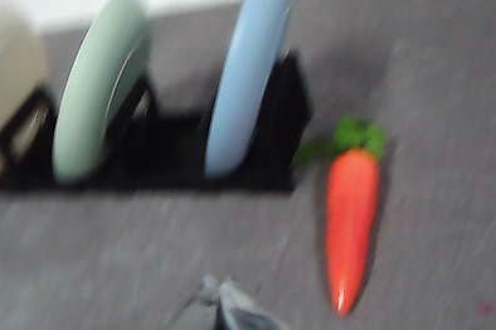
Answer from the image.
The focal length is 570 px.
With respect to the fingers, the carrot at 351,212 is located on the right.
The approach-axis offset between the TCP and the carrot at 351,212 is 276 millimeters.
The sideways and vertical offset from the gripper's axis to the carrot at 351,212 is 100 millimeters right and 100 millimeters down.
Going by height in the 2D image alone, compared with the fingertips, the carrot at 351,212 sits higher.
